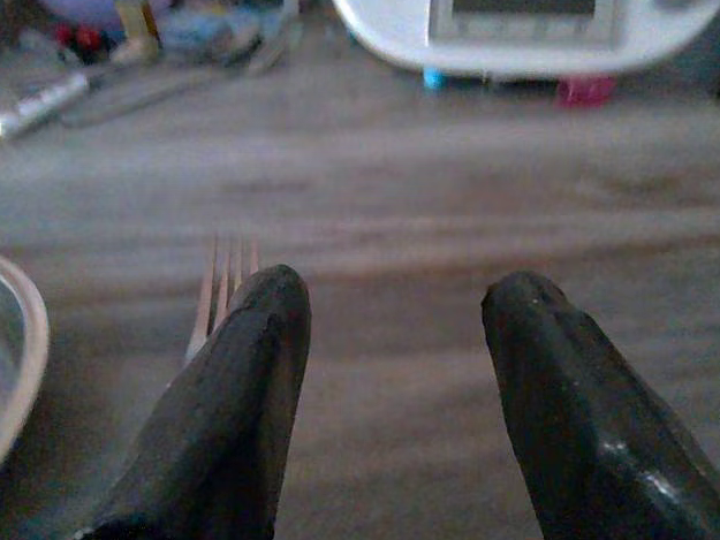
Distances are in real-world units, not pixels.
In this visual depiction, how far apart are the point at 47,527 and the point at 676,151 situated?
30.6 cm

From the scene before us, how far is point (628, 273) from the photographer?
0.175 metres

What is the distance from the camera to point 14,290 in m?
0.132

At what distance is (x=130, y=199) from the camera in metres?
0.218

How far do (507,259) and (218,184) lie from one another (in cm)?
13.9

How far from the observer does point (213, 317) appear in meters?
0.160

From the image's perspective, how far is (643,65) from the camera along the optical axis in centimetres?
28.8

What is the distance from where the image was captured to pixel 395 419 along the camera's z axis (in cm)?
13.0

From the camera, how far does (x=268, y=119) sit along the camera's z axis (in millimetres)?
285

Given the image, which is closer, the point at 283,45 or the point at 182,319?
the point at 182,319

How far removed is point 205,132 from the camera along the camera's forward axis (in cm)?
27.2

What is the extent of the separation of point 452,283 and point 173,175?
15.2cm

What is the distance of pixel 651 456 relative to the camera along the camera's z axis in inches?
2.20

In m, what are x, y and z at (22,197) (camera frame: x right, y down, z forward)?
(-0.160, -0.034, 0.220)

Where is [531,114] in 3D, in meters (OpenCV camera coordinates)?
(0.106, -0.096, 0.287)

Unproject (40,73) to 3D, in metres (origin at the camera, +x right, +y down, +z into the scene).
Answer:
(-0.239, -0.147, 0.347)

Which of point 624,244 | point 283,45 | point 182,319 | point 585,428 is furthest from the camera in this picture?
point 283,45

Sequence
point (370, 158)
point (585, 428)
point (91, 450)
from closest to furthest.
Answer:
point (585, 428), point (91, 450), point (370, 158)

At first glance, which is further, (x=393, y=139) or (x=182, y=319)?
(x=393, y=139)

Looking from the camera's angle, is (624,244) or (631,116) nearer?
(624,244)

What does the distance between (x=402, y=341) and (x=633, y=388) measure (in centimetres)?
9.2

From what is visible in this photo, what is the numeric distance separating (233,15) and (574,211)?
368 millimetres

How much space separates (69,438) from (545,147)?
0.808 feet
